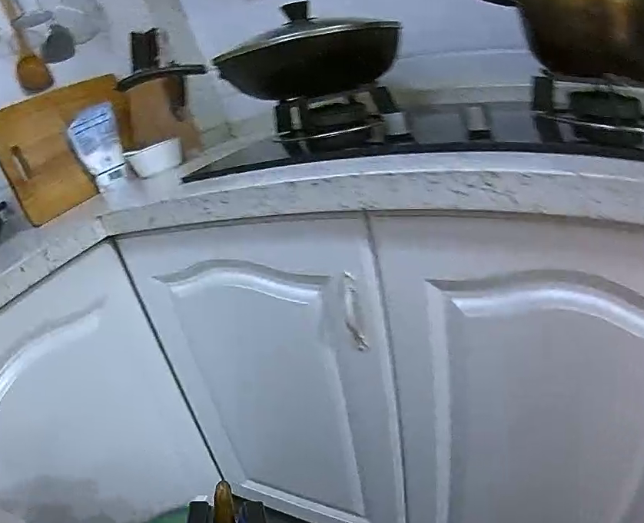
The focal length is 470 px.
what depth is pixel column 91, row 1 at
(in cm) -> 98.8 cm.
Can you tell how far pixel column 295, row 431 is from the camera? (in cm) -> 77.1 cm.
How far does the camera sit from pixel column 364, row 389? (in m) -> 0.648 m.
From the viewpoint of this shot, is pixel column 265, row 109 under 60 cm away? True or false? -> False.
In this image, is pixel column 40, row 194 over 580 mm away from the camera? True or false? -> True.
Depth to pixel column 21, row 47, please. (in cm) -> 86.0 cm.
